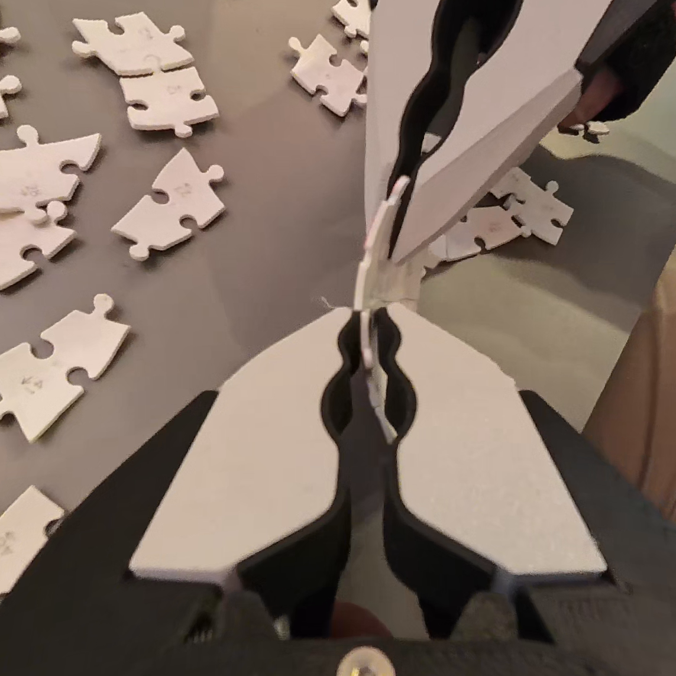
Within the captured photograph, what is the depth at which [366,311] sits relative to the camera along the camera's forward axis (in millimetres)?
128

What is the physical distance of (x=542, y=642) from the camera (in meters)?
0.054

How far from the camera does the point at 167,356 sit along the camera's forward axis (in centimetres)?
15.4

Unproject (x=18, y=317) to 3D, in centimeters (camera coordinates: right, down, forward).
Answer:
(-9.3, -0.5, 14.6)

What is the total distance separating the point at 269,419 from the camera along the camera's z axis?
8.8cm

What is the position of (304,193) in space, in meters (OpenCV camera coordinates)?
(-0.012, -0.056, 0.188)

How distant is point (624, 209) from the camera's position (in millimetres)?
238

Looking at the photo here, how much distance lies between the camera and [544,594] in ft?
0.190

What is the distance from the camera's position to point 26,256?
15.3 centimetres

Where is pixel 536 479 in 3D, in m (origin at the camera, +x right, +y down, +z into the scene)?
(0.032, 0.023, 0.073)

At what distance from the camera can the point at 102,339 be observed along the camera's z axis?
0.487 feet

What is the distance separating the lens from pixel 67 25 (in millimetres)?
182
